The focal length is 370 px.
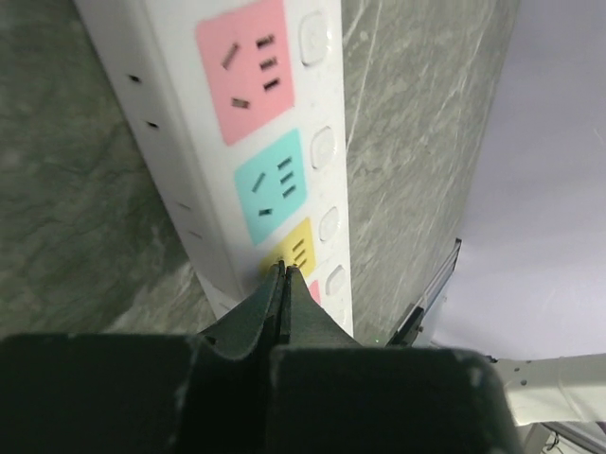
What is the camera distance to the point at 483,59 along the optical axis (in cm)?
41.4

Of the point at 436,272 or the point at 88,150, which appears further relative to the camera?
the point at 436,272

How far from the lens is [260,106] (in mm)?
114

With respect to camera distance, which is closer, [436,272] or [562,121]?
[562,121]

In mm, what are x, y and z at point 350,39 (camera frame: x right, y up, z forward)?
(26, 100, 193)

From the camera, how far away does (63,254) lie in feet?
0.368

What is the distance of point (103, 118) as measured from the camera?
0.355 ft

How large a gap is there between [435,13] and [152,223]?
25.4 cm

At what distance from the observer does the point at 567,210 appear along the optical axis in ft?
1.851

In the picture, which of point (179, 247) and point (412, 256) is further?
point (412, 256)

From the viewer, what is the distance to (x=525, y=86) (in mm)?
512

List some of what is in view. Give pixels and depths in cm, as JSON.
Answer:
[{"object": "yellow socket", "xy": [295, 248], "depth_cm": 16.0}, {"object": "white power strip", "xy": [275, 142], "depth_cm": 12.6}]

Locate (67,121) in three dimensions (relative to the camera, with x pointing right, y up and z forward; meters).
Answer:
(-0.064, 0.030, 0.101)

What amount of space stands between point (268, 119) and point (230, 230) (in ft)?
0.125

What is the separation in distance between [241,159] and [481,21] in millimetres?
362

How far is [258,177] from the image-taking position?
125 millimetres

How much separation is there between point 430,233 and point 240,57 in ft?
1.422

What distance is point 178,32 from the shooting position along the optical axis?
8.5 cm
